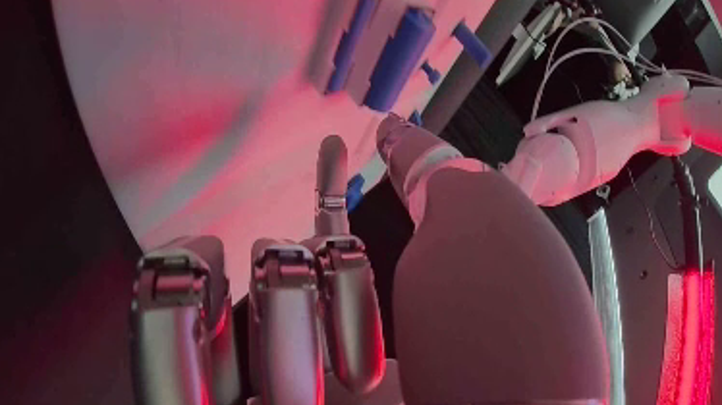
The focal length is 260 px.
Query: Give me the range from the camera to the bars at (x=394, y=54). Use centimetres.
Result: 14.3 centimetres
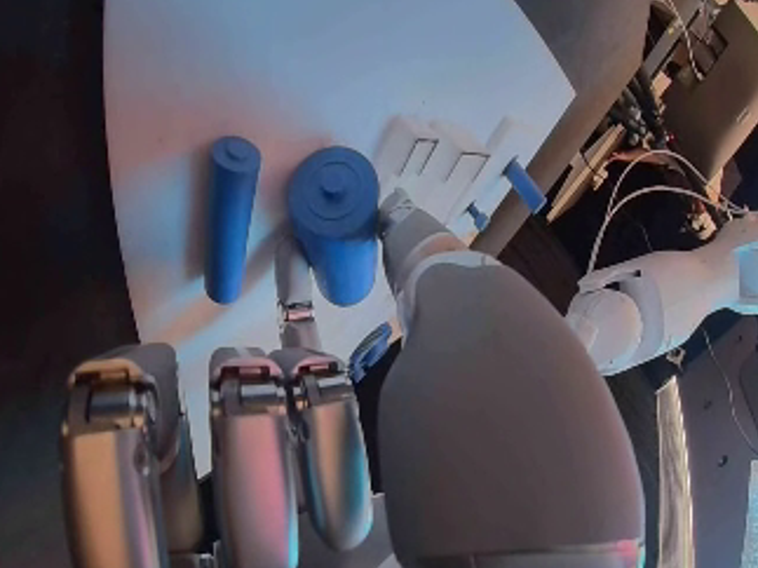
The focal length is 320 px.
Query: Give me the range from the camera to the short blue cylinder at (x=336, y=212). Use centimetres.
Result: 11.5 centimetres
